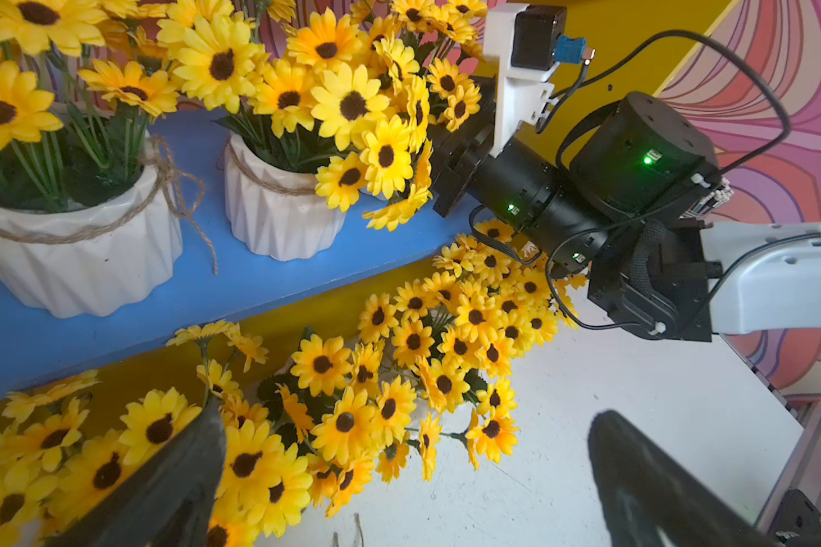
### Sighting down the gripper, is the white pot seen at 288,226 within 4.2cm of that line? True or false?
False.

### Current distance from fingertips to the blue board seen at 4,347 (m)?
Around 0.235m, I'd say.

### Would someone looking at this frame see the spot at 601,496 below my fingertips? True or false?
True.

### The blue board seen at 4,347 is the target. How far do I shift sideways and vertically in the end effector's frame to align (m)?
Move the gripper 0.211m left and 0.059m down.

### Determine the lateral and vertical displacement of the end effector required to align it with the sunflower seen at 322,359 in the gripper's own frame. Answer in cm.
Shift 5.4cm left and 10.0cm down.

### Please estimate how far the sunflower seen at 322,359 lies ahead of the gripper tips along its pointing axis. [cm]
About 11.8cm, forward only.

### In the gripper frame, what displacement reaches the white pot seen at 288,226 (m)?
You'd move 0.078m left, 0.032m down and 0.163m forward.

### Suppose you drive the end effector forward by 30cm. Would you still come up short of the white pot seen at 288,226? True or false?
False.

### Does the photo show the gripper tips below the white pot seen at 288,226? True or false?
True.

